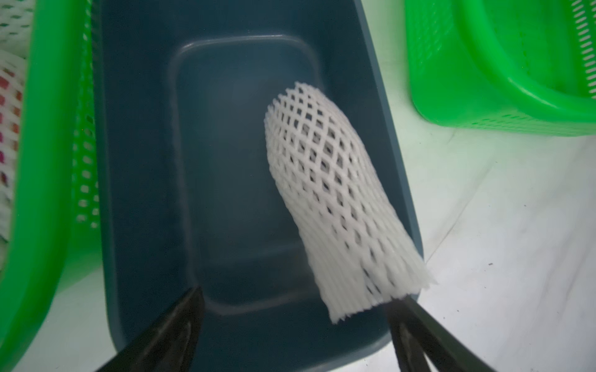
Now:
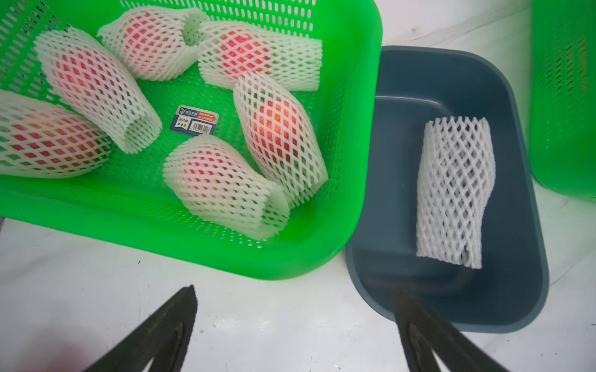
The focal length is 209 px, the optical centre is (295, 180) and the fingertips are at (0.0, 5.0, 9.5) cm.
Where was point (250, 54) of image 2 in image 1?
out of view
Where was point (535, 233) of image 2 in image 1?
[404, 199]
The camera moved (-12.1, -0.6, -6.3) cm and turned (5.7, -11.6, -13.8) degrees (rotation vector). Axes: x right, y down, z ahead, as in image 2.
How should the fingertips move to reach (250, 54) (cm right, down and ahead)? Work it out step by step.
Same point in image 1: out of view, so can't triangulate
Depth: about 21.6 cm
Right of the camera: about -4.6 cm
Down from the camera: about -12.2 cm
From the fingertips = (right, down, depth) - fingertips = (-4.6, -12.2, 21.6) - (0.0, 5.0, 9.5) = (-4.6, -17.2, 12.1) cm
Is that point where the fingertips would close? no
